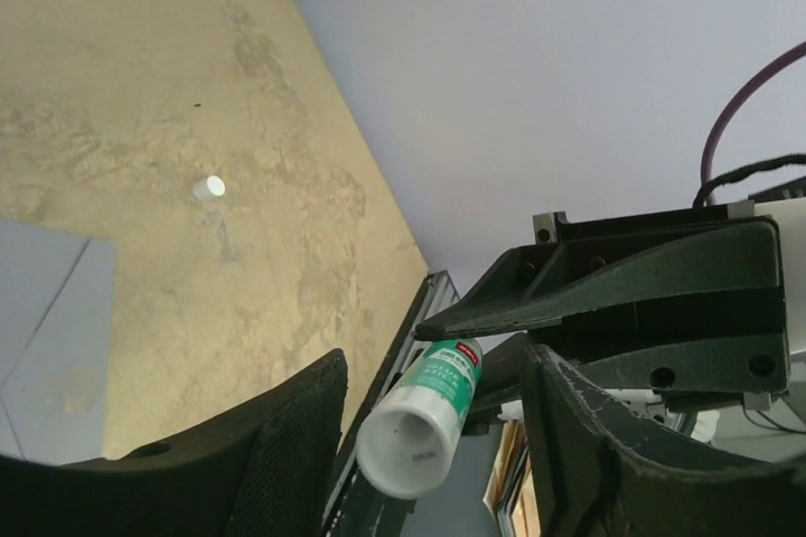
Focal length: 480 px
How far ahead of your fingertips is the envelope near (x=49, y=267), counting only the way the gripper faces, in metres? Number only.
0.138
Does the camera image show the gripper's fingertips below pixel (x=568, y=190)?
yes
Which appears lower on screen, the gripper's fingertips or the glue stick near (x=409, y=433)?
the glue stick near (x=409, y=433)
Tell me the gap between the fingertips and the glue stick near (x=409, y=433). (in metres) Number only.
0.033
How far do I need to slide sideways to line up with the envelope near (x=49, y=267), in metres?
left: 0.276
